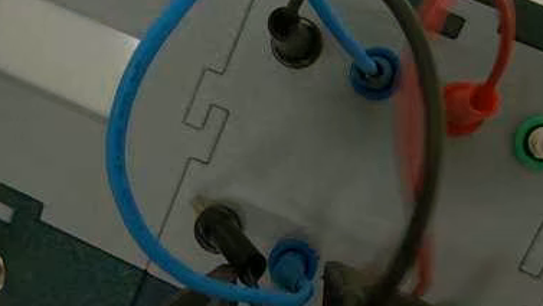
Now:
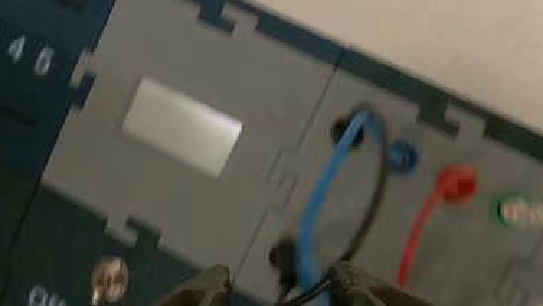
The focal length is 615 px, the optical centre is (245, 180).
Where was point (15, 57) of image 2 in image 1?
out of view
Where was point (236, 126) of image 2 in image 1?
[136, 43]
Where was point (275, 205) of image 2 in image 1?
[200, 156]
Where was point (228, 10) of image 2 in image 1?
out of view
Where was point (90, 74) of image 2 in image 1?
out of view
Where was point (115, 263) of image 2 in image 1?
out of view
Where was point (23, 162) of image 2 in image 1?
out of view
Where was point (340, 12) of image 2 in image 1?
out of view
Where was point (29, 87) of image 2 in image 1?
out of view
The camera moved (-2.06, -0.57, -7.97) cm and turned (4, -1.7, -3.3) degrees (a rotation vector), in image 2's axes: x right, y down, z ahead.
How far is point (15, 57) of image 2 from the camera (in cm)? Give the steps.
In image 1: out of view, so can't triangulate
Estimated depth ≈ 28.1 cm
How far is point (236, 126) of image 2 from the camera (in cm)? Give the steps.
In image 1: (136, 43)
Lens distortion: small
With the camera's turn undone = (136, 43) rotated by (-4, 1.7, 3.3) degrees = (163, 83)
Parallax in x = 163 - 236 = -73 px
Pixels from centre = 163 - 245 = -82 px
Depth = (focal length · move right - pixels from centre · move ahead) / parallax = (615 · (-2.06) - (-82) · (-7.97)) / (-73) = (-1266.9 - 653.54) / (-73) = -1920.44 / (-73) = 26.3 cm
